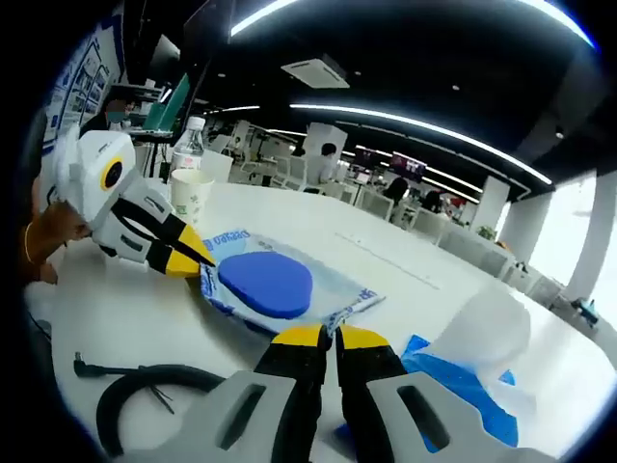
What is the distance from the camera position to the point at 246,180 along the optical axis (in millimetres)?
3943

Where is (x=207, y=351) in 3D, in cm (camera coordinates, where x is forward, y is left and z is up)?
(11.9, 9.3, -9.1)

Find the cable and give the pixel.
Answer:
(140, 377)

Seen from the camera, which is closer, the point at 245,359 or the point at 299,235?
the point at 245,359

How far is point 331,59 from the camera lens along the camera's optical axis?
7.607ft

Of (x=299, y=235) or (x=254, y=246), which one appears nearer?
(x=254, y=246)

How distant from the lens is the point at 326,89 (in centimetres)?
347.4

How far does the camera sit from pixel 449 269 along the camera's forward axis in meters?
0.59

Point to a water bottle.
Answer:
[191,135]

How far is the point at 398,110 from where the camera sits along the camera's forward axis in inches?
134.71

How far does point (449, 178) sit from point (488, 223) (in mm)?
1465

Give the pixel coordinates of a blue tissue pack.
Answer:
(472, 381)

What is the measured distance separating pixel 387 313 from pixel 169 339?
10.12 inches

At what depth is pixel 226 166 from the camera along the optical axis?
1.86 metres

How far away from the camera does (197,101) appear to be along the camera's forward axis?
3690 millimetres

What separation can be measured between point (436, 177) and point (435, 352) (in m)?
5.39

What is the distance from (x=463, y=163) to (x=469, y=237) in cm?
445.0

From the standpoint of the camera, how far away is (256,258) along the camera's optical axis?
226 millimetres

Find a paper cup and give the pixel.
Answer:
(191, 198)

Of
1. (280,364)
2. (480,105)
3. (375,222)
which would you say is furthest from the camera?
(480,105)

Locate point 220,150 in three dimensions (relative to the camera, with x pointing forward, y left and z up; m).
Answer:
(2.221, 1.393, 1.089)
